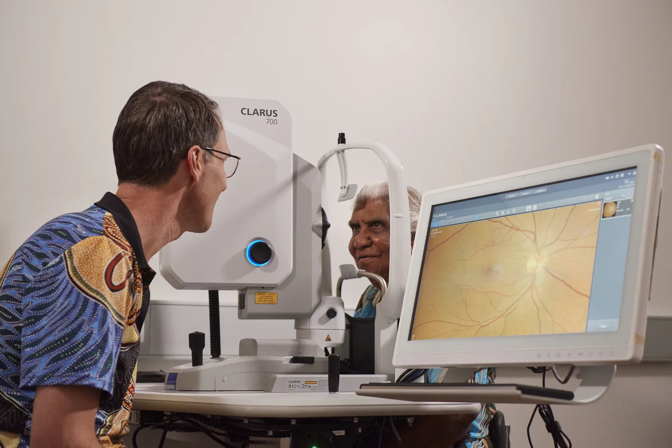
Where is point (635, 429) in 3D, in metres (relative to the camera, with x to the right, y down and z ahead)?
(1.39, 0.95, 2.96)

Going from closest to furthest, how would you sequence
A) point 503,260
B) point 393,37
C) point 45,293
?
point 45,293 → point 503,260 → point 393,37

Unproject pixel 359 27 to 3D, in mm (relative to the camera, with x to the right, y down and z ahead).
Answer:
(100, -841, 2742)

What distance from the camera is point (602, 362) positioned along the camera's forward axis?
2.91 feet

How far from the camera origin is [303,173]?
1614mm

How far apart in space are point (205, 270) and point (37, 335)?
59cm

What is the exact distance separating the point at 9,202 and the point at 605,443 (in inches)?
104

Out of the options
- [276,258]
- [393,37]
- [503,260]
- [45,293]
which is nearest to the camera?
[45,293]

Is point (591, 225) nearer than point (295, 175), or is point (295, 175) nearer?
point (591, 225)

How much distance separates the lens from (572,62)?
3.10 m

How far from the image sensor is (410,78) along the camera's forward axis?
282cm

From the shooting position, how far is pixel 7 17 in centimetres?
221

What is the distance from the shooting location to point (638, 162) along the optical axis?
0.97 metres

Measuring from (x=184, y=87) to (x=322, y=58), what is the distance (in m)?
1.43

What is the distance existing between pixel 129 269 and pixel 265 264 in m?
0.54

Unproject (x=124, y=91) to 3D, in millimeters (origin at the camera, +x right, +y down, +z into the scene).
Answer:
(-767, -480, 2320)

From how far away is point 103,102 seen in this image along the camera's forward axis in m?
2.29

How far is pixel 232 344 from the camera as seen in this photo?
232cm

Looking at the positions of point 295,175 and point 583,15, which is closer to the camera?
point 295,175

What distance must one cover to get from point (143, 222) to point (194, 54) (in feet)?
4.67

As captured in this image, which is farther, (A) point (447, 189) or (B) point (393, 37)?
(B) point (393, 37)

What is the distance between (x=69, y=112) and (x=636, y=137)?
8.44ft

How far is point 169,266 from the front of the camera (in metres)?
1.45
